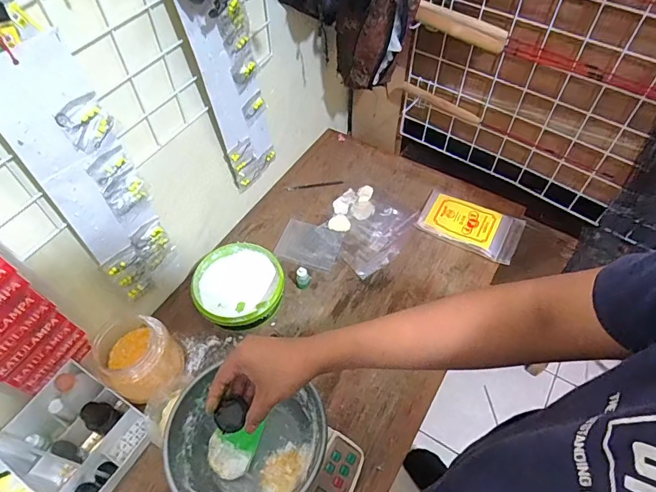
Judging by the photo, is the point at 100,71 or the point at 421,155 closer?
the point at 100,71

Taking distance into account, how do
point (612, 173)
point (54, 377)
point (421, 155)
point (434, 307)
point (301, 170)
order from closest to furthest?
1. point (434, 307)
2. point (54, 377)
3. point (612, 173)
4. point (301, 170)
5. point (421, 155)

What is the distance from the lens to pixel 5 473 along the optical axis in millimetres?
565

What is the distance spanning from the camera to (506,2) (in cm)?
72.4

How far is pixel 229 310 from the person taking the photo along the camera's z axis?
0.79 metres

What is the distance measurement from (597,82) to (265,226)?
63.8 cm

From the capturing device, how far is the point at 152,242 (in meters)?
0.65

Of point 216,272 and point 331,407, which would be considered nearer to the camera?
point 331,407

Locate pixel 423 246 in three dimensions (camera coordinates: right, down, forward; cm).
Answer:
(19.1, 0.1, 87.1)

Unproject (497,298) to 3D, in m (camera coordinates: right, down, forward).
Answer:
(0.164, 0.050, 0.422)

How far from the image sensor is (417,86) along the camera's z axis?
0.94 meters

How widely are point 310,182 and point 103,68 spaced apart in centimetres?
52.1

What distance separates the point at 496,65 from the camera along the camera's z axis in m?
0.80

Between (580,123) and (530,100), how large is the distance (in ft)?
0.31

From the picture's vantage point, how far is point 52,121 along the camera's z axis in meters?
0.45

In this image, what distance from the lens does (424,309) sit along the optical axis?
458 millimetres

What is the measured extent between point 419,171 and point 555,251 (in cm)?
36.5

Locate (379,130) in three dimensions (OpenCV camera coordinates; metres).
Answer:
(0.130, -0.291, 1.103)

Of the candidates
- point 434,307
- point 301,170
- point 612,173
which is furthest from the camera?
point 301,170

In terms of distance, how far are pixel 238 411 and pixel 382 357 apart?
0.19 m

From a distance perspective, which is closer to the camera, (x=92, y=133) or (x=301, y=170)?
(x=92, y=133)

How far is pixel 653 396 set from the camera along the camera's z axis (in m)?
0.26

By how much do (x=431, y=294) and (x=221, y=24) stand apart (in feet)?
1.84
